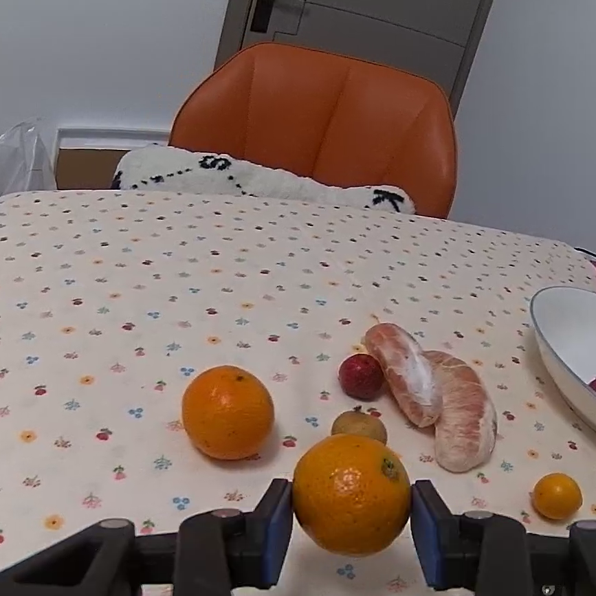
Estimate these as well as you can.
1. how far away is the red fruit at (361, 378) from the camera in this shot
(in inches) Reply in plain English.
Around 10.8 inches.
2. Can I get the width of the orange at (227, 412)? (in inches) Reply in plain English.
Somewhere near 1.6 inches.
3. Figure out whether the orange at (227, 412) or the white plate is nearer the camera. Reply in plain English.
The orange is nearer the lens.
